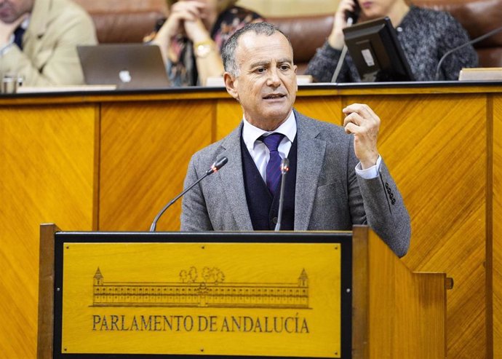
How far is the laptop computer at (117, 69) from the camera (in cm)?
719.5
